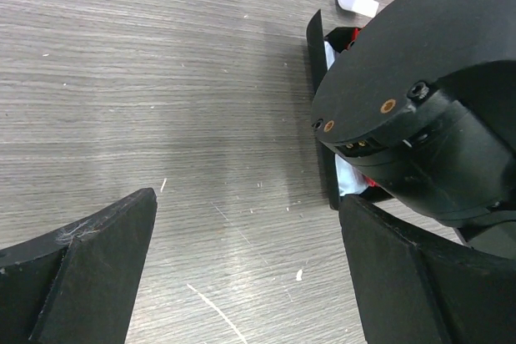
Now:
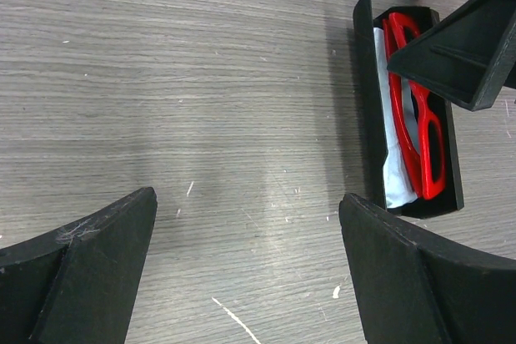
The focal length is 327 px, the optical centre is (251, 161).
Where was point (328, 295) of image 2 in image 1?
[292, 278]
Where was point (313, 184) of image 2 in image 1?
[273, 179]
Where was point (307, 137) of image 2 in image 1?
[266, 137]
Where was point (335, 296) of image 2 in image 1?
[298, 279]
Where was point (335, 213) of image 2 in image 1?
[294, 204]
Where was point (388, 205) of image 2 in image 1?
[338, 194]
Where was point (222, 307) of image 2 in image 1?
[197, 293]
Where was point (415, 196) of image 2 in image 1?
[364, 186]
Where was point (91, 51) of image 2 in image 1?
[69, 63]
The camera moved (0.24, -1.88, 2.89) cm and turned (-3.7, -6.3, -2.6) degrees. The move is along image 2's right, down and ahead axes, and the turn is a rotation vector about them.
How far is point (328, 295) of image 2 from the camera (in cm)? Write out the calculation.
Same point in image 1: (292, 278)
Lens distortion: small
Without the rotation = (292, 278) rotated by (3.7, 6.3, 2.6) degrees = (323, 259)
Disparity in y = 259 - 295 = -36 px
Pixels from centre = 259 - 161 = 98 px
Depth = (focal length × move down - pixels from centre × move ahead) / disparity = (327 × (-1.88) - 98 × 2.89) / (-36) = (-614.76 - 283.22) / (-36) = -897.98 / (-36) = 24.9 cm
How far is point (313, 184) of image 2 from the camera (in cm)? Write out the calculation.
Same point in image 1: (273, 179)
Lens distortion: small
Without the rotation = (273, 179) rotated by (3.7, 6.3, 2.6) degrees = (309, 160)
Disparity in y = 160 - 184 = -24 px
Pixels from centre = 160 - 161 = -1 px
Depth = (focal length × move down - pixels from centre × move ahead) / disparity = (327 × (-1.88) - (-1) × 2.89) / (-24) = (-614.76 - (-2.89)) / (-24) = -611.87 / (-24) = 25.5 cm
